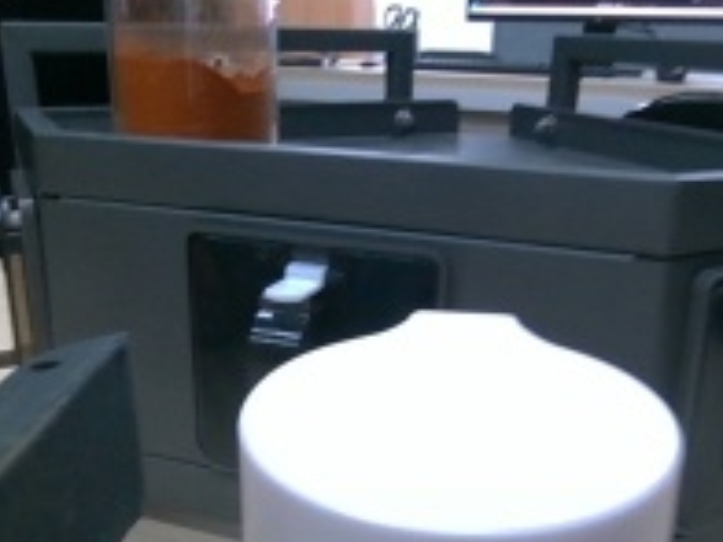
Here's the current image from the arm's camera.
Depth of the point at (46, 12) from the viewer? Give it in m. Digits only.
1.551

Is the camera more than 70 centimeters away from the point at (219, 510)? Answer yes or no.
no

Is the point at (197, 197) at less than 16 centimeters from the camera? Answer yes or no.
no

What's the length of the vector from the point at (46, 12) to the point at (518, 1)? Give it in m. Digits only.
1.026

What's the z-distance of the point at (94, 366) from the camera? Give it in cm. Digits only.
9.0

